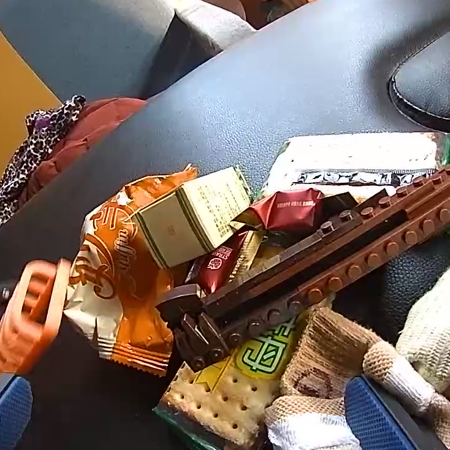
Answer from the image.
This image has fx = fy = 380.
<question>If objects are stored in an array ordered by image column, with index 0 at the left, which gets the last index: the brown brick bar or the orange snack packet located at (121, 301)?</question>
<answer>The brown brick bar</answer>
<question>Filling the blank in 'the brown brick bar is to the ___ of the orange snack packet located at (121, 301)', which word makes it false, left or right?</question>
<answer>Left</answer>
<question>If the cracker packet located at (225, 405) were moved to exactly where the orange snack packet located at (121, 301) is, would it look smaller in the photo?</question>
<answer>Yes</answer>
